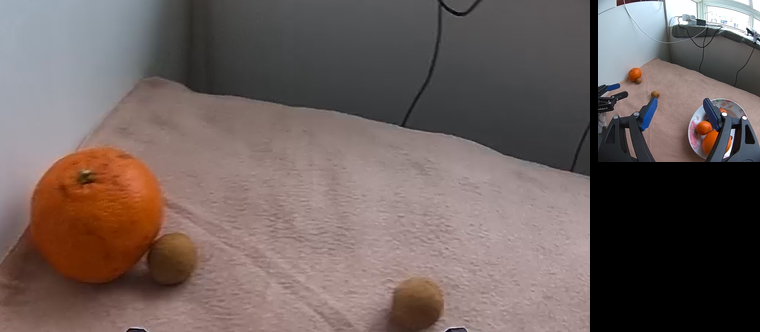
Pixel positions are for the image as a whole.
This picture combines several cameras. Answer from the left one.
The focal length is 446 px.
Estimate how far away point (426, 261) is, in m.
0.258
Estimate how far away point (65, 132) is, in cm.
25.6
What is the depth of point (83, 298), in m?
0.202
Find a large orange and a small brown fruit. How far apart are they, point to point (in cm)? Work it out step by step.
Large orange: pixel (96, 212), depth ≈ 18.9 cm
Small brown fruit: pixel (172, 258), depth ≈ 21.5 cm
Gap across the image ≈ 3.7 cm
Depth gap = 21.5 − 18.9 = 2.6 cm
Distance = √(gap across the image² + depth gap²) = √(3.7² + 2.6²) = 4.5 cm
